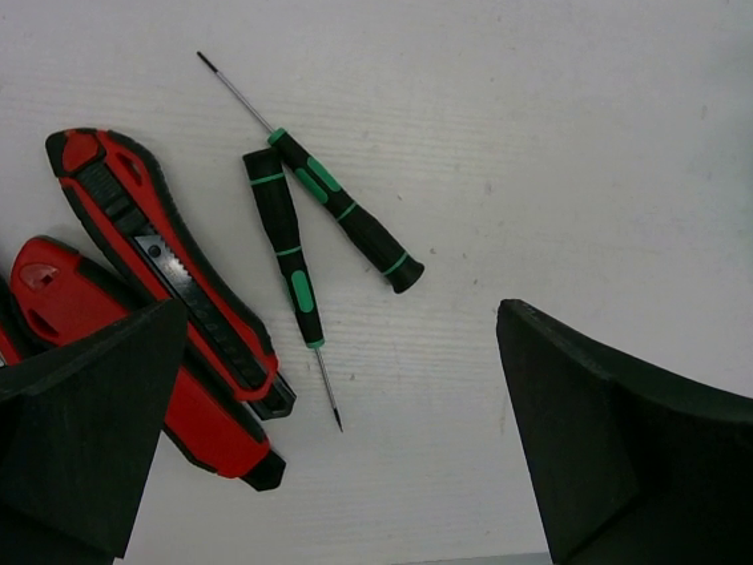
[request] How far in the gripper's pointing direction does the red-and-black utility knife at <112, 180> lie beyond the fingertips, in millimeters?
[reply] 77 millimeters.
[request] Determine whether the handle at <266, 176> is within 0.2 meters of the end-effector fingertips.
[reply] Yes.
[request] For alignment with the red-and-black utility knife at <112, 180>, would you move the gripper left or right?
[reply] Left.
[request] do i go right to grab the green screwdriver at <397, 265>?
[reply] Yes.
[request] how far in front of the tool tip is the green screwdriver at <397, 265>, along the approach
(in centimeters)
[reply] 7.3 centimeters.
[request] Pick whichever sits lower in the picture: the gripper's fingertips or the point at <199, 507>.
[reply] The point at <199, 507>.
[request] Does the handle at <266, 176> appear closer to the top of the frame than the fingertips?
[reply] Yes.
